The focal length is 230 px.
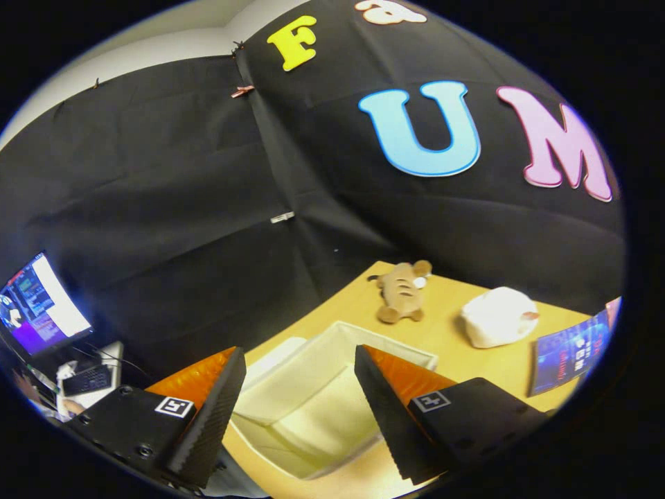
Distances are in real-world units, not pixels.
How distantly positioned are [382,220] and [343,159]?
287 millimetres

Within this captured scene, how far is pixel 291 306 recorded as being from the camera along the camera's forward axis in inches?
39.88

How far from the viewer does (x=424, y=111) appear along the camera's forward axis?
47.2 cm

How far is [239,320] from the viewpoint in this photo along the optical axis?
33.69 inches

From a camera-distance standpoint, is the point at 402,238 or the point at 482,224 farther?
the point at 402,238

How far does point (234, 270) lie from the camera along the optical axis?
83.9 cm

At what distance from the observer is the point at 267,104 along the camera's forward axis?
0.81 meters

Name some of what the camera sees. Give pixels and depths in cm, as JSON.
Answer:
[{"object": "wooden table", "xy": [460, 339], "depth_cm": 42.7}]

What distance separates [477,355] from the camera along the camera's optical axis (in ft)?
1.20

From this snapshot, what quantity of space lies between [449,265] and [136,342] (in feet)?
3.96

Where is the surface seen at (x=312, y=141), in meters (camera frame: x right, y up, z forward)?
(-0.066, 0.484, 0.796)

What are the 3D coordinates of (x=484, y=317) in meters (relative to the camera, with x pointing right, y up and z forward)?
(0.307, -0.145, 0.357)

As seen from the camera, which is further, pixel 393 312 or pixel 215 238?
pixel 215 238

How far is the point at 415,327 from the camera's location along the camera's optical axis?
20.10 inches

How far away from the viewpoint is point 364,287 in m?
0.72

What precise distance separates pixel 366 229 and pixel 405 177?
1.000 feet

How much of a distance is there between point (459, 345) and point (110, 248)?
1.12m

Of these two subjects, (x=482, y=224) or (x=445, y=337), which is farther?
(x=482, y=224)
